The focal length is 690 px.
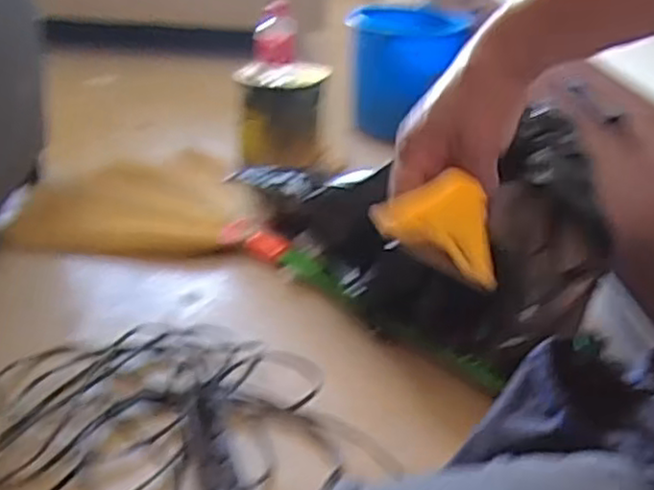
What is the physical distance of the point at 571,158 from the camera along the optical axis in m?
0.75

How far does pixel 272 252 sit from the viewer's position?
3.384 ft

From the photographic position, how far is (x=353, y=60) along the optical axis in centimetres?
138.1

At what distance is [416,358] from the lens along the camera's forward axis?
86.7cm

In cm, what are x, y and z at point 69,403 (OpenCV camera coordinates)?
(-28.7, 17.7, 75.6)

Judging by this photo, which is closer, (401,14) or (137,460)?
(137,460)

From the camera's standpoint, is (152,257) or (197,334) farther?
(152,257)

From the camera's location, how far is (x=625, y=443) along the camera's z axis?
0.41m

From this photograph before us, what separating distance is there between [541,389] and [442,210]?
6.30 inches

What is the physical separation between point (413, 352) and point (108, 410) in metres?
0.37

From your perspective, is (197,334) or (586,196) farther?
(197,334)

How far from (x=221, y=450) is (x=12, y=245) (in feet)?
1.67

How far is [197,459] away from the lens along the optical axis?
0.69 m

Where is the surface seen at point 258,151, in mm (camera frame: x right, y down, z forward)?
(-120, -165, 1214)

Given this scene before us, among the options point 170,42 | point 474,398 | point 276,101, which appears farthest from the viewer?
point 170,42

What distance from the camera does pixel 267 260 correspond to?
102.3 centimetres

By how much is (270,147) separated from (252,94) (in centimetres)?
9.6

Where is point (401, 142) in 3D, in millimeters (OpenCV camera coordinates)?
(45, -62, 425)

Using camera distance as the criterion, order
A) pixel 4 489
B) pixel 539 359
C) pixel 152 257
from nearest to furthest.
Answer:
pixel 539 359
pixel 4 489
pixel 152 257

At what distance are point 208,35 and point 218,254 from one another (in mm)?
802

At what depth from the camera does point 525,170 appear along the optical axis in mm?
745

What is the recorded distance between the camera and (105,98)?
1654 millimetres

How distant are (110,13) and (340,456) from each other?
176.0 centimetres
